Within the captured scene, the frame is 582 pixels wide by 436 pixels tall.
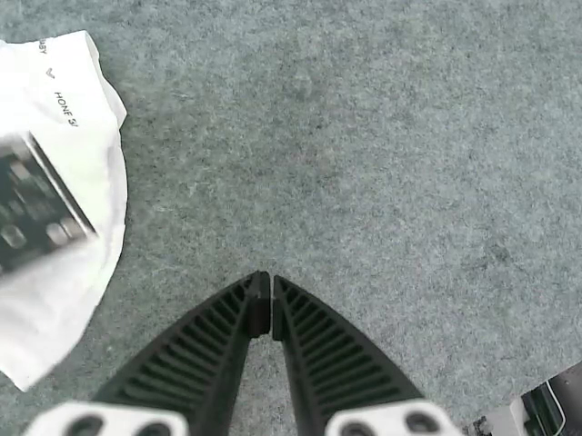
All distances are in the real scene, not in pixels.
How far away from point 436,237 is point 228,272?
0.155m

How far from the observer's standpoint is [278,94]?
11.30 inches

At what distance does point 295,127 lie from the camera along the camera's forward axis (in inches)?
11.29

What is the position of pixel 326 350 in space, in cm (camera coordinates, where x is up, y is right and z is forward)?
(-3.2, 0.7, 10.0)

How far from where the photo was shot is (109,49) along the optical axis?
25.9 cm

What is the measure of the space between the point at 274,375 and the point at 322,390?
187 millimetres

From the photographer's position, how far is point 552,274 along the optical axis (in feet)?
1.081

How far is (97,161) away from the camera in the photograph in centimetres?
23.1

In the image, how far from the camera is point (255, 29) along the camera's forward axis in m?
0.288

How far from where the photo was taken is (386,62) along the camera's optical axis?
0.315 metres

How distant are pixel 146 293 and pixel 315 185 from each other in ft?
0.423

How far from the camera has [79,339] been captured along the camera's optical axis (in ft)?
0.767

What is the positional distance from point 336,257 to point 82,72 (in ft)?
0.623

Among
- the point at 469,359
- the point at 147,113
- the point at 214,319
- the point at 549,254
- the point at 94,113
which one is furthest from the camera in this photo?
the point at 549,254

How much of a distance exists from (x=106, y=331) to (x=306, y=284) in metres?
0.124

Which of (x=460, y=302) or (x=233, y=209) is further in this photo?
(x=460, y=302)

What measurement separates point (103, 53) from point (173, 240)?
12.6 cm

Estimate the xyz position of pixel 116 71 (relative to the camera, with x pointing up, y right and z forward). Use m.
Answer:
(0.093, -0.115, 0.259)

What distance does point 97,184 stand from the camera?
23.2 centimetres

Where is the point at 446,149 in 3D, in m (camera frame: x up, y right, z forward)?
(0.054, 0.114, 0.319)

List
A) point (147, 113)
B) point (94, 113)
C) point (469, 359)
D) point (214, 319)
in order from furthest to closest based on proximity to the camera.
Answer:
point (469, 359), point (147, 113), point (94, 113), point (214, 319)

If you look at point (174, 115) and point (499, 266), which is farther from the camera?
point (499, 266)

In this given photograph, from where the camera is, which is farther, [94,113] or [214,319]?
[94,113]
